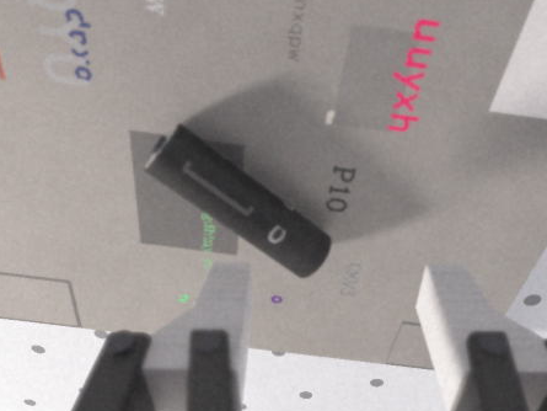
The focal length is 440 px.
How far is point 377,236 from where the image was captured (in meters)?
0.126

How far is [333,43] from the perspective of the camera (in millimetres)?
96

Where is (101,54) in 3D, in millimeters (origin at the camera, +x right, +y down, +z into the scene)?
(-39, -34, 102)

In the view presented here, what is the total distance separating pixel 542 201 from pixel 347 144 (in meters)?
0.055

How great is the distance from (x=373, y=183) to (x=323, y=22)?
43 mm

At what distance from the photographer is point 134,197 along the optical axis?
125 millimetres

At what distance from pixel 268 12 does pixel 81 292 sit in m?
0.109

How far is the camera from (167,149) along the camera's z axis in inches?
3.95

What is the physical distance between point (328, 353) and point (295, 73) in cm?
10.2

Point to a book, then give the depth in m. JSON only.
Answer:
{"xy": [287, 74], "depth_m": 0.101}

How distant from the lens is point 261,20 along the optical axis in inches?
3.74

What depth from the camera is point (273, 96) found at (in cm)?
10.5

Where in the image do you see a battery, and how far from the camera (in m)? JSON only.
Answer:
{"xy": [237, 201], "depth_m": 0.107}

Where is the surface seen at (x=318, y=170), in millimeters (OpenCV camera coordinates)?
(12, -9, 115)

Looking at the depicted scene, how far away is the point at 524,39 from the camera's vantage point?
0.303 ft

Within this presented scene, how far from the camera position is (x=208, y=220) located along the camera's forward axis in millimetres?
128
